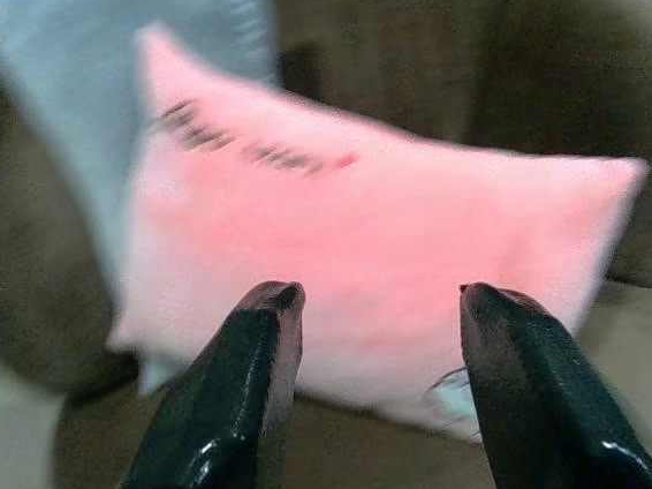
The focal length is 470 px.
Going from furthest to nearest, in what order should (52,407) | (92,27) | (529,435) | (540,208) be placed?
(52,407) → (92,27) → (540,208) → (529,435)

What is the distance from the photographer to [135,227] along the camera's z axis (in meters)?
0.408

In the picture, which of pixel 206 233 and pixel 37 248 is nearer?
pixel 206 233

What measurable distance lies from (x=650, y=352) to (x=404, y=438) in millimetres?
293

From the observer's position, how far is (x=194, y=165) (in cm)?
36.8

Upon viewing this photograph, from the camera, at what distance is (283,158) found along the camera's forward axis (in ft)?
1.173

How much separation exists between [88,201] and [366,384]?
341 millimetres

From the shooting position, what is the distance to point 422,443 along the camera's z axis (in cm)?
42.1

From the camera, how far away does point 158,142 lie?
1.227 feet

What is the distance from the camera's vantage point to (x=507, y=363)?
7.5 centimetres

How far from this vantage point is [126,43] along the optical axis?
429 mm

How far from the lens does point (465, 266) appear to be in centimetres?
35.5

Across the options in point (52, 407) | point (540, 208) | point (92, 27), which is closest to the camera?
point (540, 208)

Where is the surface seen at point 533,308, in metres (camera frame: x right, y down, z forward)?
(0.036, 0.011, 0.079)

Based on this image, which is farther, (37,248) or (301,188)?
(37,248)

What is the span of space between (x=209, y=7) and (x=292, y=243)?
0.831 feet

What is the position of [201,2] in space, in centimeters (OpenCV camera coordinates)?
(-11.6, -22.6, 44.6)

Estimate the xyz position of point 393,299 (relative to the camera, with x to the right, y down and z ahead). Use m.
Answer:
(0.053, 0.043, 0.361)

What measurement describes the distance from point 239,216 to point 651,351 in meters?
0.460

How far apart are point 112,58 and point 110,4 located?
0.045 metres

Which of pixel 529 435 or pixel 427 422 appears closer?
pixel 529 435

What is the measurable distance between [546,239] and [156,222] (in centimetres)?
31.3

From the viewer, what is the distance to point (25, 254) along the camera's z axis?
1.563 feet
